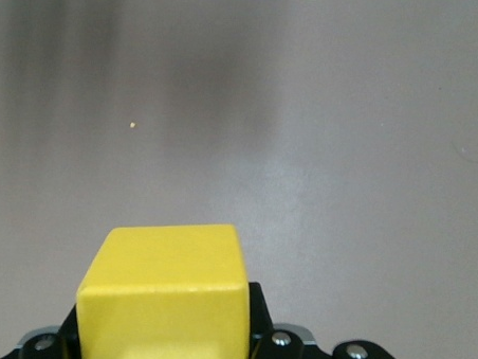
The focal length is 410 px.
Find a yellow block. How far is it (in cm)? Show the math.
Pixel: (163, 299)
Opposite edges: (77, 315), (247, 315)
Apparent size = 247 - 77 = 170 px
True size ≈ 5.0 cm
Depth = focal length × true size / apparent size = 410 × 5.0 / 170 = 12.1 cm
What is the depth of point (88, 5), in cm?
37.5
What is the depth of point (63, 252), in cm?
39.7
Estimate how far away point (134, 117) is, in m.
0.380
